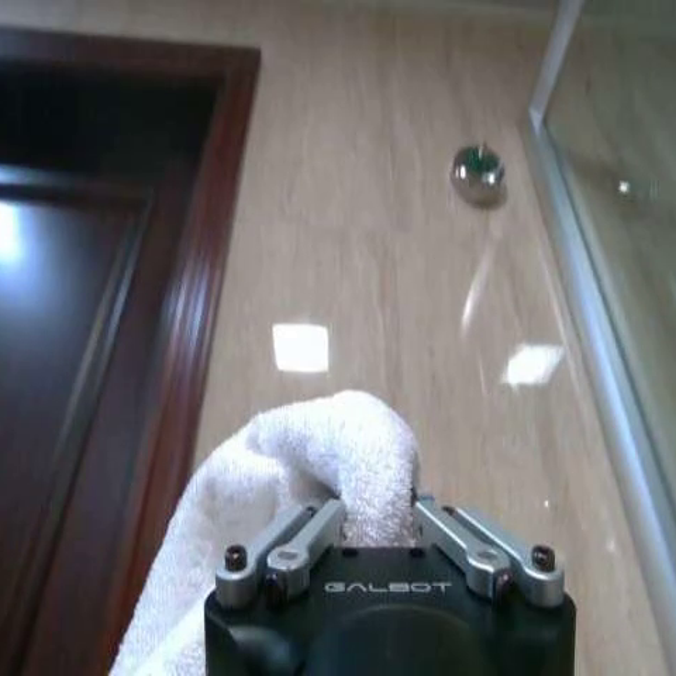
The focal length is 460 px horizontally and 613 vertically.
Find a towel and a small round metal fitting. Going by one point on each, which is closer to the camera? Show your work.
Towel: at (331, 466), depth: about 19.3 cm
Small round metal fitting: at (476, 169), depth: about 75.2 cm
Comparison: 19.3 < 75.2
Closer to the camera: towel
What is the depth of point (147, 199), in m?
0.838
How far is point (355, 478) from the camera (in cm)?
18.1
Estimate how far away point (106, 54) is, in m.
0.844
